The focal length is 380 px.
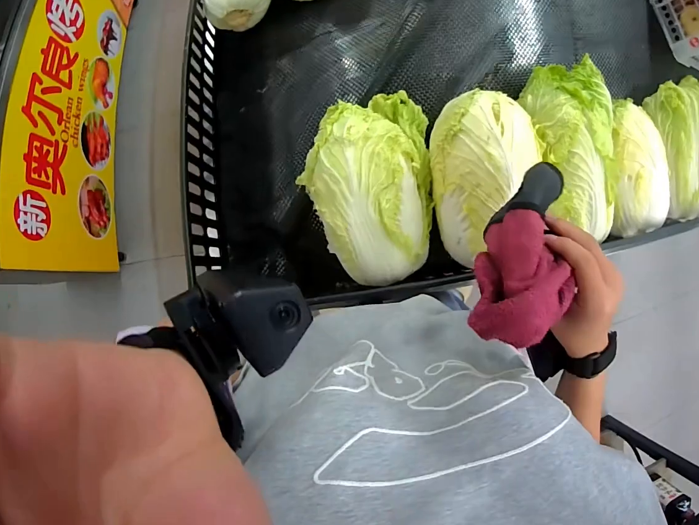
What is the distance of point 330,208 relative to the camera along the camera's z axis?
1.477 feet

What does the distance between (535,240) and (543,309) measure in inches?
2.40

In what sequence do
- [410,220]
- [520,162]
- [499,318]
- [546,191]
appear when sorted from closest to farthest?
[499,318], [546,191], [520,162], [410,220]

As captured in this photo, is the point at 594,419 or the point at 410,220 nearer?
the point at 594,419

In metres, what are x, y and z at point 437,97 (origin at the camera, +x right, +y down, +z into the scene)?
(0.124, -0.235, 0.497)

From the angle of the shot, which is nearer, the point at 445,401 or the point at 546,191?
the point at 445,401

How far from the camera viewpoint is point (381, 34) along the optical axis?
1.593 ft

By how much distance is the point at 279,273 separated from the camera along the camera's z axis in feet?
1.918

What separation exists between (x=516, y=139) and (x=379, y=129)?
0.163 metres

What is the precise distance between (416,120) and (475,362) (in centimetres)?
32.2

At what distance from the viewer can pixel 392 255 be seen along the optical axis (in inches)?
18.35

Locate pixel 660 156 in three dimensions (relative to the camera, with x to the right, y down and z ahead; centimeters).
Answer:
(45.7, -14.0, 40.5)

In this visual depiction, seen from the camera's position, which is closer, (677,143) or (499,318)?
(499,318)

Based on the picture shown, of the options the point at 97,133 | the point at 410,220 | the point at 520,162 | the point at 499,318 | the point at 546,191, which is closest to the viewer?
the point at 499,318

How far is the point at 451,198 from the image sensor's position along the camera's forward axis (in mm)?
439

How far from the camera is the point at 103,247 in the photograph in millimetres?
1143

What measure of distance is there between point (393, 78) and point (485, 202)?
8.93 inches

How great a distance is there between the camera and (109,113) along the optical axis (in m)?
1.207

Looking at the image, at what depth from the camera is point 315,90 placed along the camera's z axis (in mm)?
536

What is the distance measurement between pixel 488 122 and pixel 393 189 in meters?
0.137

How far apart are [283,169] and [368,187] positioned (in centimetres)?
19.0

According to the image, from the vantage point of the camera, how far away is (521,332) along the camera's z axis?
0.232 m

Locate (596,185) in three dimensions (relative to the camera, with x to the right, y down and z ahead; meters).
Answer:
(0.310, -0.089, 0.399)
